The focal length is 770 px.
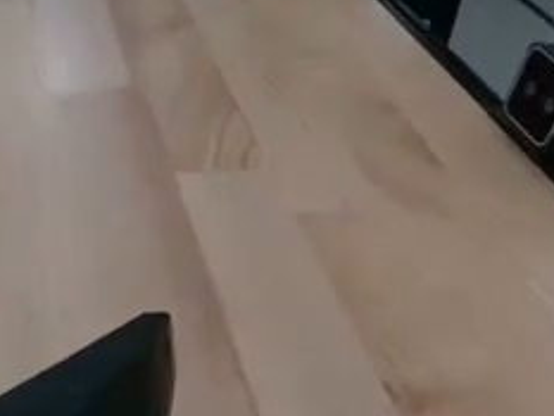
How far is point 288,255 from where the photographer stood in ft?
1.047

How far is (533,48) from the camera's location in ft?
1.349

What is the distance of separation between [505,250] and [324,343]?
0.367 feet

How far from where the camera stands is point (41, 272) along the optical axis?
291 mm

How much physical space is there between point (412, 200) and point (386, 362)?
4.35 inches

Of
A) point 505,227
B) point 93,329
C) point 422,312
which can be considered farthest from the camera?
point 505,227

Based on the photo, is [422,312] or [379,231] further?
[379,231]

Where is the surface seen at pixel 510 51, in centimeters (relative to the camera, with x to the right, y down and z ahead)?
(84.8, -56.9, 274.5)

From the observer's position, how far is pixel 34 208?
320 mm

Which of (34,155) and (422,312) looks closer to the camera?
(422,312)

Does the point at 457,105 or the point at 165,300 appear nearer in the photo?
the point at 165,300

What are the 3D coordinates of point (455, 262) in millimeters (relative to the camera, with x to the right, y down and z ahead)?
(78, 24, 331)

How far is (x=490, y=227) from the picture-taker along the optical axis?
35.8cm

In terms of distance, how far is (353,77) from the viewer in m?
0.464

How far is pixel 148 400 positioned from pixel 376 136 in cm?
33.2

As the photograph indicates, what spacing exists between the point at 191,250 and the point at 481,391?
0.411ft

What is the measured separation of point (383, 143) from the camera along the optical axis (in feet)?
1.329

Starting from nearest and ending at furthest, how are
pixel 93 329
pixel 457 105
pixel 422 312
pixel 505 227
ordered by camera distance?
pixel 93 329, pixel 422 312, pixel 505 227, pixel 457 105

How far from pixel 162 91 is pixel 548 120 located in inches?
8.08

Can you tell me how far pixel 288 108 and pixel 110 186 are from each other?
12.1cm

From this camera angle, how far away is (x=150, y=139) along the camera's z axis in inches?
14.76

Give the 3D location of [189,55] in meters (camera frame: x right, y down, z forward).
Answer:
(-0.050, -0.088, 0.453)

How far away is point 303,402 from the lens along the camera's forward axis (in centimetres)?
25.8
